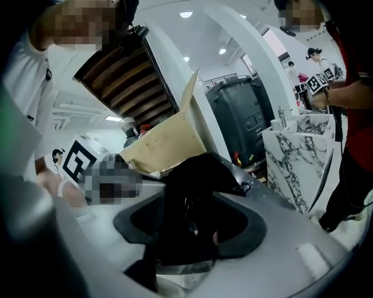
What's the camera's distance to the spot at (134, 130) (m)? approximately 1.592 m
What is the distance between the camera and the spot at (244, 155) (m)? approximately 0.831 m
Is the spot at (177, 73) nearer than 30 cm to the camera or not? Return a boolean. false
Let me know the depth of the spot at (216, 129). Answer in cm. approximately 72.3 cm
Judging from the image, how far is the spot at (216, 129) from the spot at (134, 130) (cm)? approximately 155.9 cm
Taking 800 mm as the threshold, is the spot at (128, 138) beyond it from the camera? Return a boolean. true
